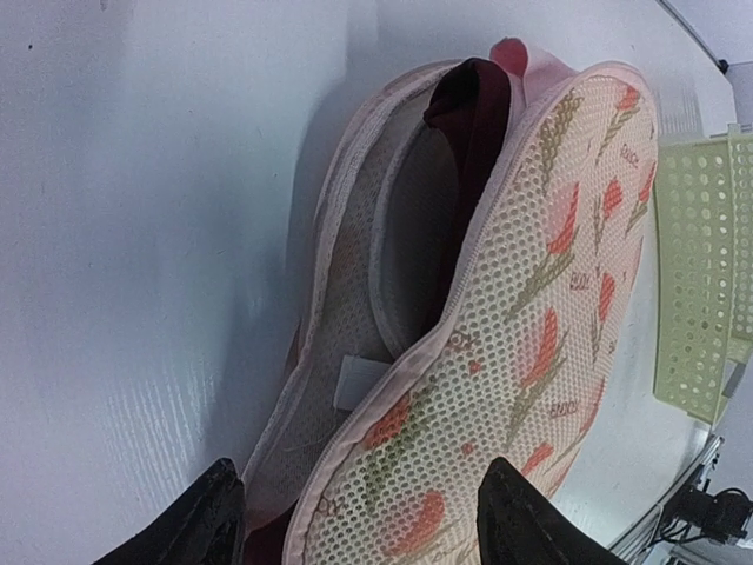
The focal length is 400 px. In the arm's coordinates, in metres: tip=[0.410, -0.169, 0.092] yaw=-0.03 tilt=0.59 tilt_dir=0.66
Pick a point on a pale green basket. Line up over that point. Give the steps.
Pale green basket: pixel (704, 177)
Spot straight below the gripper: (323, 441)
Gap right in the picture ≈ 0.324 m
Gap up in the picture ≈ 0.124 m
Picture right, in the arm's axes = (cos(yaw), sin(yaw)) = (cos(-0.03), sin(-0.03)) = (1.000, -0.030)
Picture up, in the arm's axes = (-sin(yaw), cos(yaw)) = (0.030, 1.000)
Move = gap right × picture right + gap up × picture up = 0.324 × (1.000, -0.030) + 0.124 × (0.030, 1.000) = (0.328, 0.114) m
Goal = tip + move = (0.410, -0.169) + (0.328, 0.114) = (0.738, -0.055) m
Distance to move = √(0.328² + 0.114²) = 0.347 m
Already lined up (within 0.02 m)? 0.347 ≥ 0.02, so no
